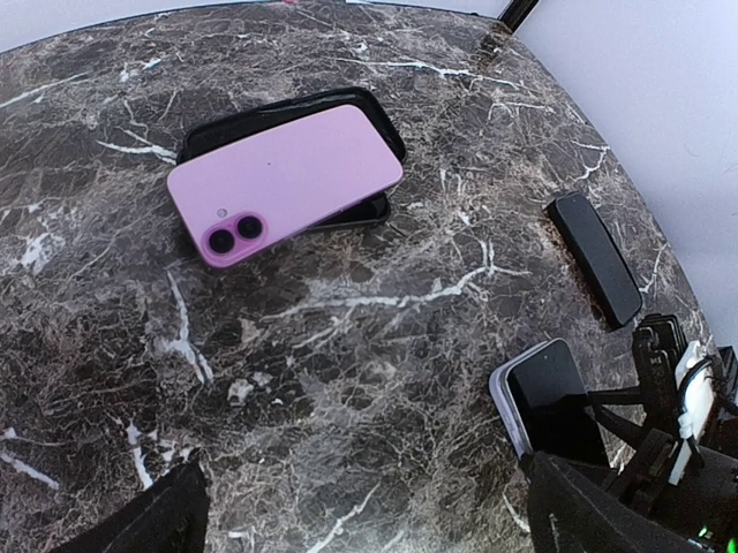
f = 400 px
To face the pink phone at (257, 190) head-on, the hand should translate 6.3 cm to the left and 4.3 cm up.
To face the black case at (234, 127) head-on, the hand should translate 8.5 cm to the left and 8.0 cm up.
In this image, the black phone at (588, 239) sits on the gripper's right.
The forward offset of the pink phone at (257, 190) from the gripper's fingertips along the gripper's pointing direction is 16.2 cm.
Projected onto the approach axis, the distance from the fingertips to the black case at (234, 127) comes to 19.4 cm.
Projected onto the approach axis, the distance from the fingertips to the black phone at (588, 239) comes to 28.8 cm.
